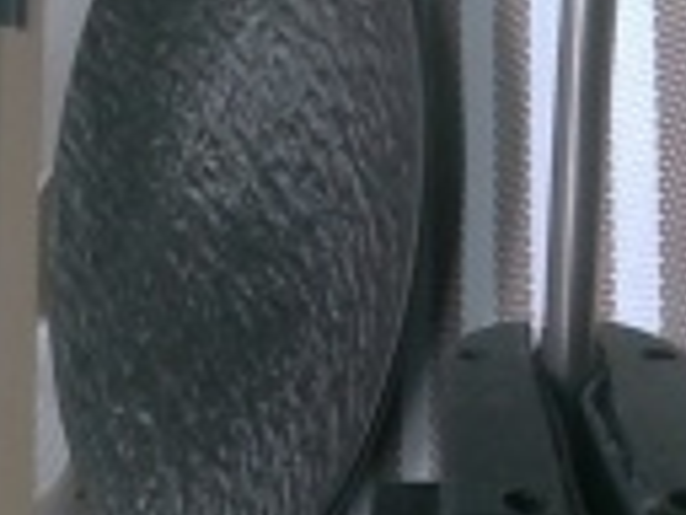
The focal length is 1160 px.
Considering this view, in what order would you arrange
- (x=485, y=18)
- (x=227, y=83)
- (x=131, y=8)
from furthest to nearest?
(x=131, y=8), (x=227, y=83), (x=485, y=18)

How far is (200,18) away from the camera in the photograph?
34.2cm

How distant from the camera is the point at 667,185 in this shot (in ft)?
0.67

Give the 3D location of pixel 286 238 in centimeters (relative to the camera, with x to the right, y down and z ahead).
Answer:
(-1.4, -0.4, 29.6)

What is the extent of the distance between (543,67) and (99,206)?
0.19 meters

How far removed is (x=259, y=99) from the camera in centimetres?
31.6

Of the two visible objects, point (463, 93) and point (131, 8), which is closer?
point (463, 93)

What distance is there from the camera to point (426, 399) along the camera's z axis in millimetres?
257

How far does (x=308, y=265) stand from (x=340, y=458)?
0.06 metres

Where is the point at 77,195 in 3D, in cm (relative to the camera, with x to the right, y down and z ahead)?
(-8.6, -2.0, 38.9)

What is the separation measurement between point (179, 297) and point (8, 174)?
3.632ft

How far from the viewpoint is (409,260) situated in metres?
0.23

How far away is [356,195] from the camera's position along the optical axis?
0.874ft

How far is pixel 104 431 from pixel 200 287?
6.1 centimetres

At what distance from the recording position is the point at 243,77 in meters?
0.32

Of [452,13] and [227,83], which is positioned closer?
[452,13]

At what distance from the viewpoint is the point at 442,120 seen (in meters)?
0.26
